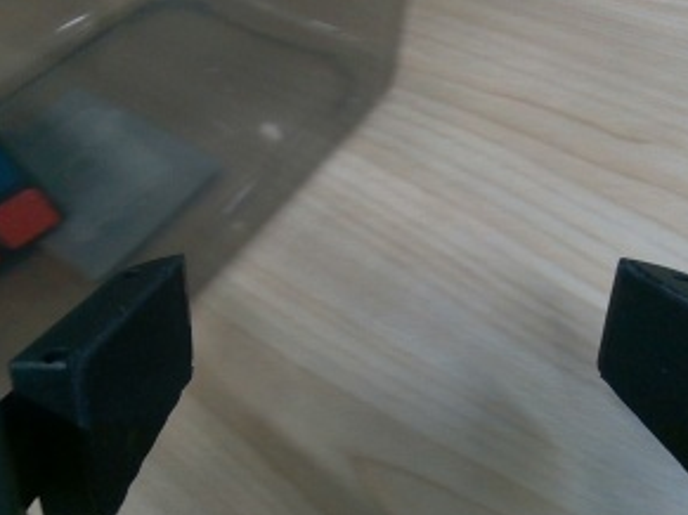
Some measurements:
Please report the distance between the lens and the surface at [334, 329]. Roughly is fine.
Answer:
13 centimetres
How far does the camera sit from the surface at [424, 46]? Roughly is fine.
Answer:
19 centimetres
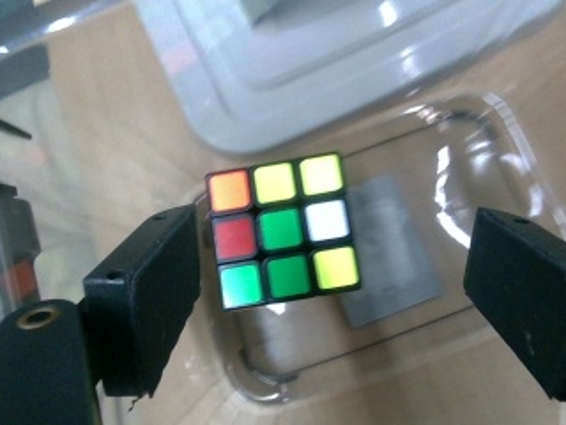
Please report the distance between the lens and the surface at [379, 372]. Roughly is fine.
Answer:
20 centimetres
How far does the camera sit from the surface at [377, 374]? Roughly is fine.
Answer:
20 centimetres
